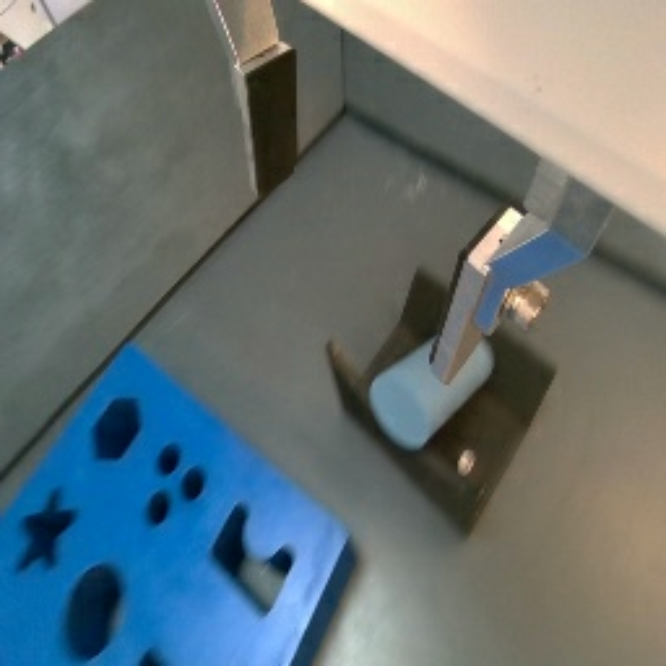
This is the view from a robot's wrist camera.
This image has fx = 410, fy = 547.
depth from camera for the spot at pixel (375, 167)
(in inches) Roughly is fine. The spot at pixel (375, 167) sits about 18 in away.
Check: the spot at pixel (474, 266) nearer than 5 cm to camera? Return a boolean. False
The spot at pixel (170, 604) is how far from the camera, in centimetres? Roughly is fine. Close to 25 cm.
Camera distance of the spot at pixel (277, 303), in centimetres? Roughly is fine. Looks like 40 cm.
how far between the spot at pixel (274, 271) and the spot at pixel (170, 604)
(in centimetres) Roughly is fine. ~25 cm
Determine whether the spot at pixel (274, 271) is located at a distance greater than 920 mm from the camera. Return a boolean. False
